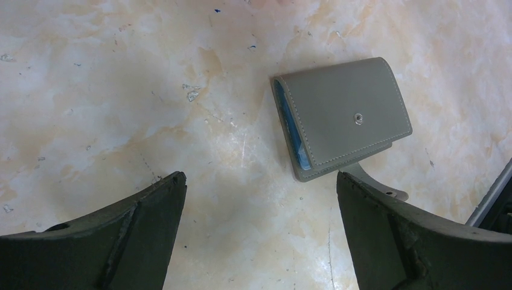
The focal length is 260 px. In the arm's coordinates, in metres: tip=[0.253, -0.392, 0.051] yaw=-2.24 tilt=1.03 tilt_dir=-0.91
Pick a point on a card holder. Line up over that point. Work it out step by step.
Card holder: pixel (343, 117)
Where the gripper would land: (240, 178)
Error right in the picture ~ 0.070 m
Error up in the picture ~ 0.045 m
Picture right, in the arm's axes = (cos(yaw), sin(yaw)) = (cos(-2.24), sin(-2.24)) = (-0.620, -0.784)
Picture up, in the arm's axes = (-sin(yaw), cos(yaw)) = (0.784, -0.620)
Move = error right * picture right + error up * picture up = 0.070 * (-0.620, -0.784) + 0.045 * (0.784, -0.620) = (-0.008, -0.083) m
New position = tip + move = (0.253, -0.392) + (-0.008, -0.083) = (0.245, -0.475) m
Distance to move = sqrt((-0.008)**2 + (-0.083)**2) = 0.083 m
Lined up already (within 0.02 m)? 0.083 >= 0.02, so no
